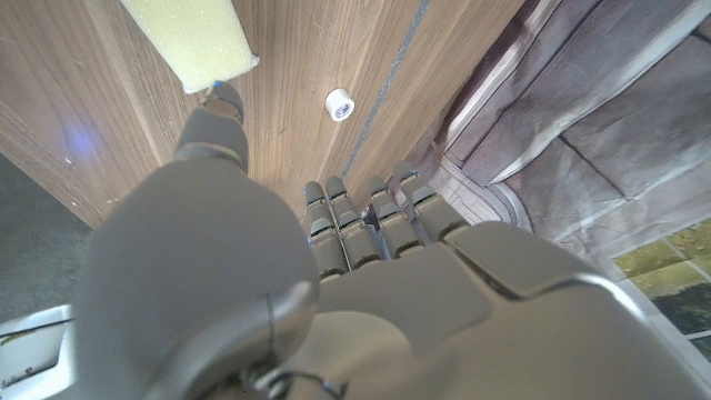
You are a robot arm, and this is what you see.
Operator: Depth to the spot at pixel (139, 72), please. Report lengths in inches.
Robot: It's 9.1 inches away.
Operator: Depth to the spot at pixel (628, 228), please. Report lengths in inches.
Robot: It's 16.3 inches away.
Operator: Depth to the spot at pixel (357, 170), please. Report lengths in inches.
Robot: It's 27.0 inches away.
Operator: Depth to the spot at pixel (87, 65), please. Report lengths in inches.
Robot: It's 8.2 inches away.
Operator: Depth to the spot at pixel (632, 148), please. Report lengths in inches.
Robot: It's 15.5 inches away.
